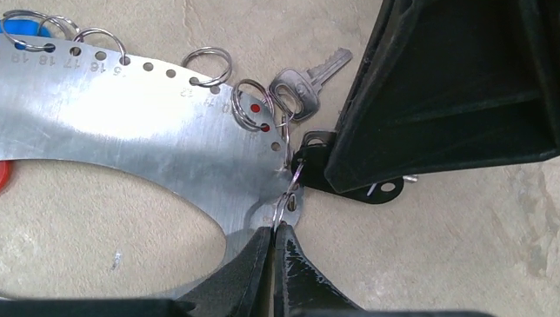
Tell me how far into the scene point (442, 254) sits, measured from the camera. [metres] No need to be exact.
0.17 m
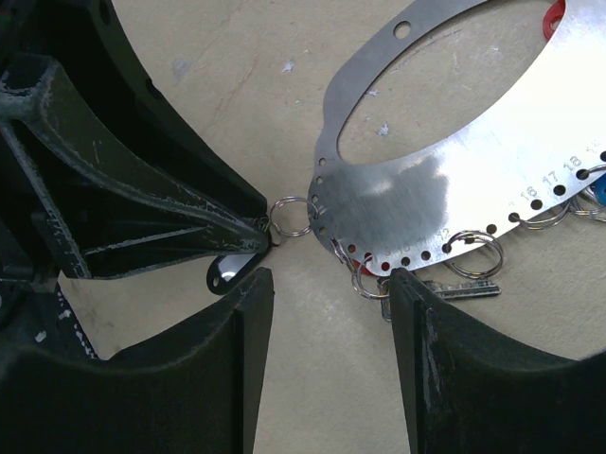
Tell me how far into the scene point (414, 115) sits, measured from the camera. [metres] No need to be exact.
0.19 m
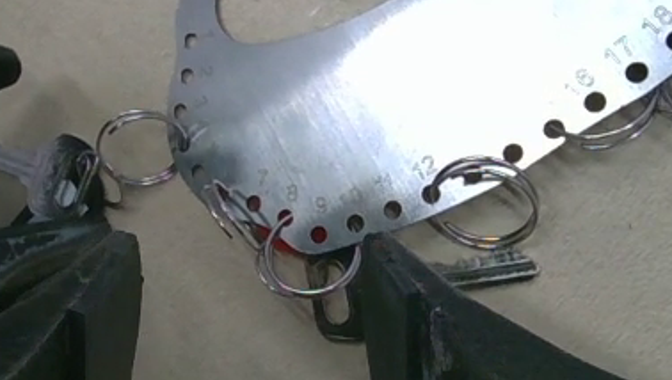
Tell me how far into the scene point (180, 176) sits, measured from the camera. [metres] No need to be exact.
0.20 m
